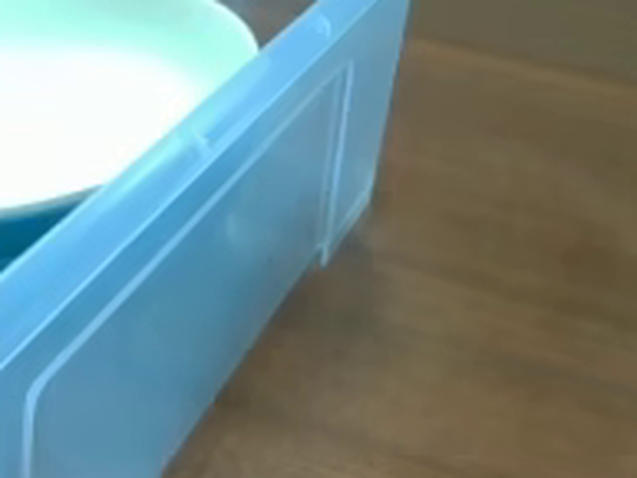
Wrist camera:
Can you tell how far the spot at pixel <120, 367> is from the camera?
Answer: about 26.1 cm
Please tell me the depth of the spot at pixel <146, 186> as seen from the camera.
Answer: about 23.6 cm
How much is the distance from the spot at pixel <146, 186> to the spot at pixel <401, 443>?
Answer: about 16.1 cm
How much distance separates the camera from the spot at pixel <275, 400>?
Answer: about 37.7 cm
Please estimate how far the spot at pixel <239, 258> lies from the spot at pixel <493, 163>.
Answer: about 21.8 cm
How far is the spot at pixel <275, 400> away from the spot at pixel <120, 367>?
Answer: about 12.3 cm
